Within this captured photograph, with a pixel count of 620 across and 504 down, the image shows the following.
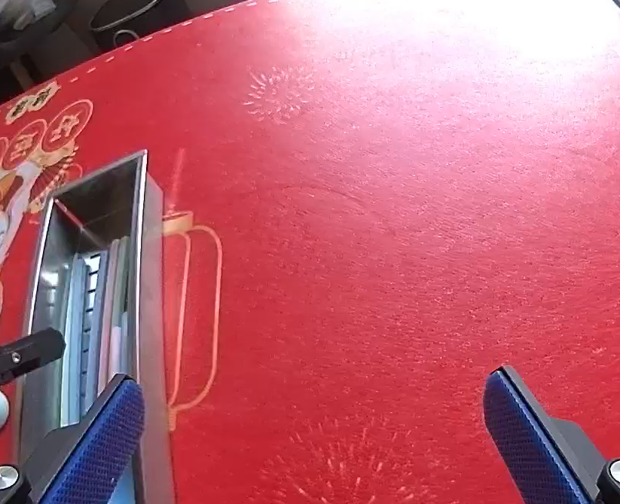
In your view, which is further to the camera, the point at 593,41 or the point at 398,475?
the point at 593,41

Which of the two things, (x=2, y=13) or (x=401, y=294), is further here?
(x=2, y=13)

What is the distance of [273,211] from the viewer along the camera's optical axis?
0.306 meters

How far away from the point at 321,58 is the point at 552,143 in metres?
0.212

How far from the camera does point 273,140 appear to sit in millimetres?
343

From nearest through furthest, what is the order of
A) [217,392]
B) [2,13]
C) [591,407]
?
[591,407] → [217,392] → [2,13]

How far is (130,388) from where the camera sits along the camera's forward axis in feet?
0.360

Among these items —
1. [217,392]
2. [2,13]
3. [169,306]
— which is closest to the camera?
[217,392]

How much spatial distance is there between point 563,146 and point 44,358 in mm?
339

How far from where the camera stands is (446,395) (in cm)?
21.5

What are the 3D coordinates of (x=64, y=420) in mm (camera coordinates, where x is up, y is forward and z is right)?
(-107, 255, -157)

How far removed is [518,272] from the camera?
0.238 m

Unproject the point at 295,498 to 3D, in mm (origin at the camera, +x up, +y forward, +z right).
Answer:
(-121, 206, -7)

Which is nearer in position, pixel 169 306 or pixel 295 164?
pixel 169 306

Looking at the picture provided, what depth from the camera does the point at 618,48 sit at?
0.306 metres

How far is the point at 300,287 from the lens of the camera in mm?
270

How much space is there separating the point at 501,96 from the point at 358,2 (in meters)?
0.203

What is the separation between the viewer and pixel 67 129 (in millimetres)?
452

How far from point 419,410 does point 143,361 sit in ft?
0.482

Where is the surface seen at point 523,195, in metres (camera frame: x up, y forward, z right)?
(0.035, 0.262, 0.130)

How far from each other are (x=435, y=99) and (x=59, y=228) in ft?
0.988

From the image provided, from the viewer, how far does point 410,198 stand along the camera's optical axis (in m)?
0.282

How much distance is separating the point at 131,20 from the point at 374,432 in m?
1.063
